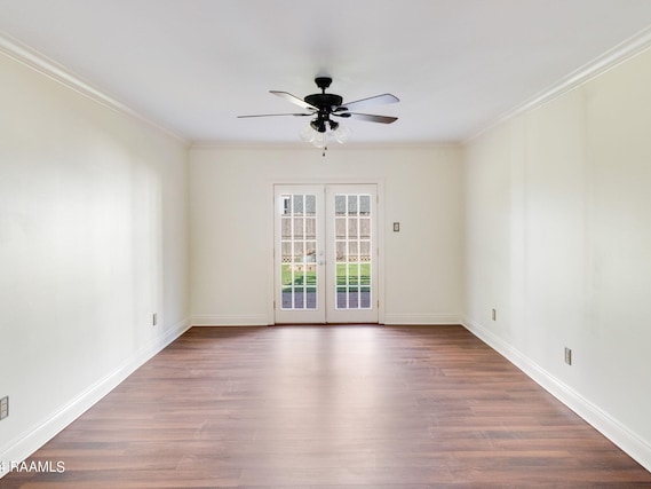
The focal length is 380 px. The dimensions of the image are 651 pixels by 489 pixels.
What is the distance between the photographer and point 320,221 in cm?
527

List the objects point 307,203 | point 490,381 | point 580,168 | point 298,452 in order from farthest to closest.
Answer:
point 307,203, point 490,381, point 580,168, point 298,452

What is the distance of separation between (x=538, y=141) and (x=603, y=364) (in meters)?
1.89

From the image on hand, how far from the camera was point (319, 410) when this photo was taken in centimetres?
281

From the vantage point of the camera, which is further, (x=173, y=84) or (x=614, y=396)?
(x=173, y=84)

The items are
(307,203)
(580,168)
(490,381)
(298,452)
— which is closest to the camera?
(298,452)

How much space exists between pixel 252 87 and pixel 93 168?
4.69 ft

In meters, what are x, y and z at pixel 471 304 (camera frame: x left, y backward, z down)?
(-1.94, -4.94, 0.79)

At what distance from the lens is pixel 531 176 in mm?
3415

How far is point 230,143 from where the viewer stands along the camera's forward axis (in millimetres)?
5018

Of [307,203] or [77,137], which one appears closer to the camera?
[77,137]

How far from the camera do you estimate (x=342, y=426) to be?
2.58 metres

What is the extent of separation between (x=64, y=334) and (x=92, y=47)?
1926 mm

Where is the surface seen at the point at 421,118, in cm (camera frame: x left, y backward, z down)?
(-100, -388, -131)

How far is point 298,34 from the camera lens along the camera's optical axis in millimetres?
2162

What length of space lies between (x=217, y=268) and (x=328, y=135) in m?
2.91

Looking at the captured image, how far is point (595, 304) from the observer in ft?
8.48

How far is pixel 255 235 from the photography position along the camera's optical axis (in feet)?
17.0

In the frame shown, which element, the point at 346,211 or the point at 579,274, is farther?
the point at 346,211

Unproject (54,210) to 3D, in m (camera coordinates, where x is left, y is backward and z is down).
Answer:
(1.85, -2.58, -0.23)

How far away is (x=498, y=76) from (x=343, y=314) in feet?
11.6

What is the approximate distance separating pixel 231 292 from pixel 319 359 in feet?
6.17

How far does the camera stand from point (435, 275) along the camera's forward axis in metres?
5.24
